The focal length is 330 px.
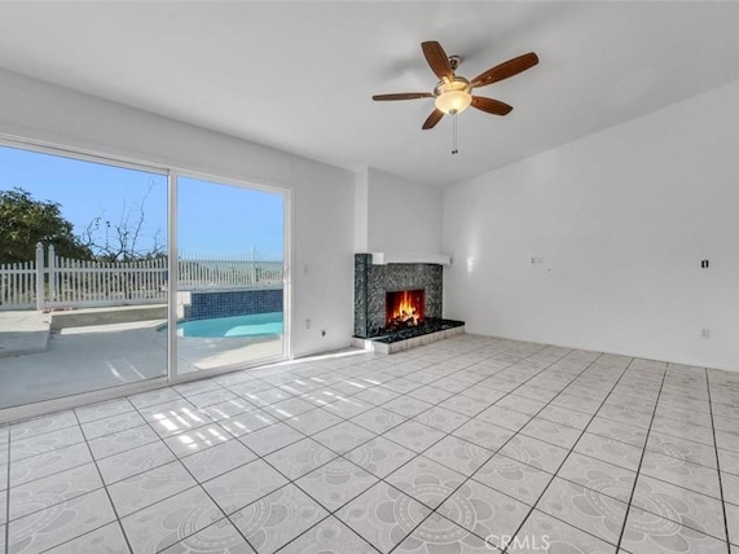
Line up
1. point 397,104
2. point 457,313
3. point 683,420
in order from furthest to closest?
1. point 457,313
2. point 397,104
3. point 683,420

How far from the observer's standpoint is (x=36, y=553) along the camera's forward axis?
1.46 m

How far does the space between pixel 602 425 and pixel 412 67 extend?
10.7ft

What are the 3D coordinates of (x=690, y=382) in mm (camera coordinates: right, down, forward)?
(3386, 1110, 3275)

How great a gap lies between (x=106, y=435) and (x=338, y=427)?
5.43ft

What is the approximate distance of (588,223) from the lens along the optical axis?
14.9 ft

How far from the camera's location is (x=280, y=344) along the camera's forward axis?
4.34m

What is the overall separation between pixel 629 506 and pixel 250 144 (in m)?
4.46

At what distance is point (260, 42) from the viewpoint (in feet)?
7.89

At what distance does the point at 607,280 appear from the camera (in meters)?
4.37

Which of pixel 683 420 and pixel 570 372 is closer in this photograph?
pixel 683 420

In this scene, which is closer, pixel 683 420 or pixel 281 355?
pixel 683 420

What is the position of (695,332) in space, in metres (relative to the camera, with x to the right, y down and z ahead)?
(3.97, 0.67, 3.77)

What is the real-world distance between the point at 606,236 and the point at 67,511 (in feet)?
18.9

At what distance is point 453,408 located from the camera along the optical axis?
276 cm

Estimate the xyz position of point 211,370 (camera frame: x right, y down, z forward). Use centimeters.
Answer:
(-172, 103, 368)

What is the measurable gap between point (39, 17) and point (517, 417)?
424 centimetres

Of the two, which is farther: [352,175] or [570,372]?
[352,175]

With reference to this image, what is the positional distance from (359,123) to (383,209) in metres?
1.69

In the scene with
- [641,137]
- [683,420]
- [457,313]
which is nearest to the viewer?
[683,420]

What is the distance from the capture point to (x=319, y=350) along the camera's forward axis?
4.62m

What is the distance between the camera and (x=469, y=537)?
1439 mm

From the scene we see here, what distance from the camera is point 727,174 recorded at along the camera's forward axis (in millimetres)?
3550
